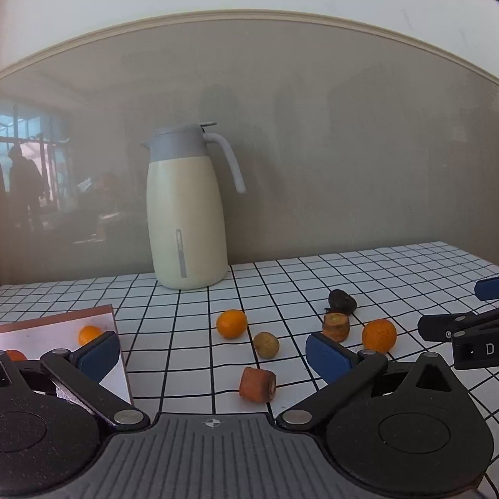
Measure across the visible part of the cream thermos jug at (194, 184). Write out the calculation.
Actual span ≈ 27.2 cm
Opposite edges: (191, 124), (201, 287)
Apparent span = √((201 − 191)² + (287 − 124)²) = 163 px
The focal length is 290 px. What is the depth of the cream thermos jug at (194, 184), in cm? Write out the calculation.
Distance = focal length × actual span / apparent span = 290 × 27.2 / 163 = 48.4 cm
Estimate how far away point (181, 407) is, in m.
0.23
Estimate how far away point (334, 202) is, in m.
0.59
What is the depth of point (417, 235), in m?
0.61
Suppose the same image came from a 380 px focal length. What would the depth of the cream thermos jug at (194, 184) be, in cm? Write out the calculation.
Distance = focal length × actual span / apparent span = 380 × 27.2 / 163 = 63.4 cm
